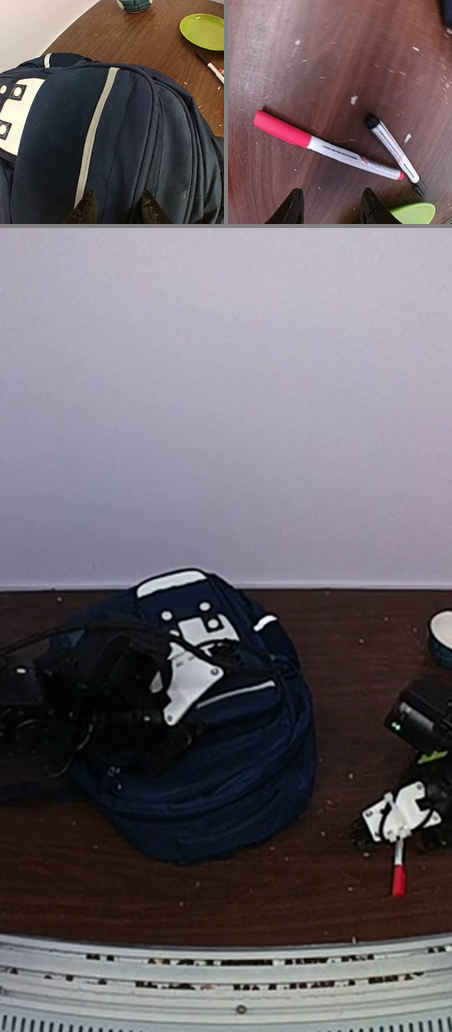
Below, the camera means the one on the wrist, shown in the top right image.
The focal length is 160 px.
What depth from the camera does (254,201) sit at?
0.133 m

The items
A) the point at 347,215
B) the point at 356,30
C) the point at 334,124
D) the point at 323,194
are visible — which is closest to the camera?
the point at 356,30

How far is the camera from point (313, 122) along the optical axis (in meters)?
0.112

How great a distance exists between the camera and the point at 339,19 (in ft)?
0.297

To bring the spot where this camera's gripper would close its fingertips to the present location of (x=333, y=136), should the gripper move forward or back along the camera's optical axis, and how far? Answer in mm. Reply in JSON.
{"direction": "forward", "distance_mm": 27}

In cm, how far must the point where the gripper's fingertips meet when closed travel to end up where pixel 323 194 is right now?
5.7

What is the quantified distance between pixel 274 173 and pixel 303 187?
3.1 centimetres

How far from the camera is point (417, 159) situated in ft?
0.480

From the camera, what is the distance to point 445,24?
0.333 feet

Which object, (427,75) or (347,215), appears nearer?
(427,75)

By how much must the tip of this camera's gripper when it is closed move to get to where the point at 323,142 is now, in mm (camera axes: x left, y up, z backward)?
(7, 32, -19)

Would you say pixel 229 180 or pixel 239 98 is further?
pixel 229 180

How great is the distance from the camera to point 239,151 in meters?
0.110

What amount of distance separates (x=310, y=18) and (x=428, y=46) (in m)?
0.092

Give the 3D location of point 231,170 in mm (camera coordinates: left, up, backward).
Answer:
(100, -56, -116)

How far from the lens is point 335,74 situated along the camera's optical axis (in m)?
0.103

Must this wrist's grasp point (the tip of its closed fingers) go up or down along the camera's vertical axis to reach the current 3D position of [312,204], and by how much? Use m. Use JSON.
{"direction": "down", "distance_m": 0.043}

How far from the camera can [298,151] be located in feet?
0.390

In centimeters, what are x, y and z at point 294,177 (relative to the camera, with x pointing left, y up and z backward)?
(3.9, -5.8, -12.8)

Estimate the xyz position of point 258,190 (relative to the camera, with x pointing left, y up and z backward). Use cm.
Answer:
(7.9, -7.7, -12.8)

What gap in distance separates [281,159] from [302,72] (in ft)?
0.238

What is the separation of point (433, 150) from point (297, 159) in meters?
0.137

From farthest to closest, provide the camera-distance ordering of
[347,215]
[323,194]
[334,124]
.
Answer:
[347,215] > [323,194] > [334,124]

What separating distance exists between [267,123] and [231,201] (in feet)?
0.415

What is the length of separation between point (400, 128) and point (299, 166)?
0.091 metres

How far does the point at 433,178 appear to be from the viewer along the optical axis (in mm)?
168
